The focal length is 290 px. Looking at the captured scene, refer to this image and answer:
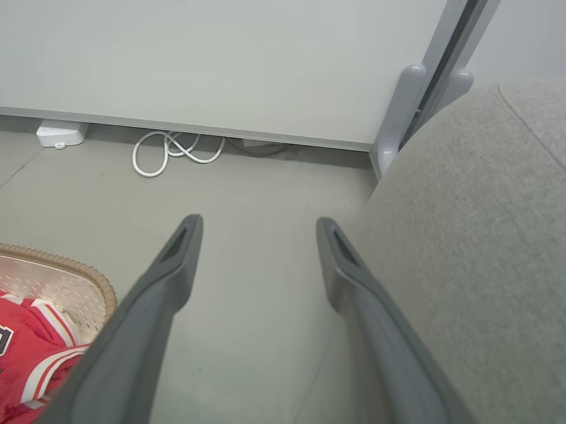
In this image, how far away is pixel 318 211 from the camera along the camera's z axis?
574mm

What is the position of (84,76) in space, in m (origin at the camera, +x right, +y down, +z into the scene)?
(-0.383, -0.262, 0.514)

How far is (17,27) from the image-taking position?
449 millimetres

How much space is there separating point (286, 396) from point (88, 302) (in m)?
0.264

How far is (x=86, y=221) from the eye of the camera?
1.614ft

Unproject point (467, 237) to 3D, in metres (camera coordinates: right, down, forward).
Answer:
(0.107, 0.015, 0.174)

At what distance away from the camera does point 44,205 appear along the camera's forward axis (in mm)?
503

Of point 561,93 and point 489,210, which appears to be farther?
point 561,93

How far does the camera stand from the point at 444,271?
18.2 cm

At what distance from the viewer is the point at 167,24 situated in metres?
0.448

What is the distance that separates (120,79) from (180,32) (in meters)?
0.159

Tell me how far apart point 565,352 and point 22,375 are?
1.251 feet

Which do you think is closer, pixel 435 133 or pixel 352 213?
pixel 435 133

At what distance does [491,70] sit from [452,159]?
1.330 ft

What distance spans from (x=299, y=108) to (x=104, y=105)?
1.312 feet

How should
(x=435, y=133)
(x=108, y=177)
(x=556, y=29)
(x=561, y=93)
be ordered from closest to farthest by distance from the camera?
(x=561, y=93) → (x=435, y=133) → (x=556, y=29) → (x=108, y=177)

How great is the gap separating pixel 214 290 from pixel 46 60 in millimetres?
534

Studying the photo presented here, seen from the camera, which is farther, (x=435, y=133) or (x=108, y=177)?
(x=108, y=177)

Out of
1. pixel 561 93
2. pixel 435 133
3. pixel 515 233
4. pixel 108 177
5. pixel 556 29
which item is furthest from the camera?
pixel 108 177

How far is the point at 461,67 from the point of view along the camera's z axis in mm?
486

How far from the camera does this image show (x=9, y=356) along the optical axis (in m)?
0.250

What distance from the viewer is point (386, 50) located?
0.471 metres

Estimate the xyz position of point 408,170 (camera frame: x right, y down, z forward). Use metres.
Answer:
(0.110, -0.037, 0.262)
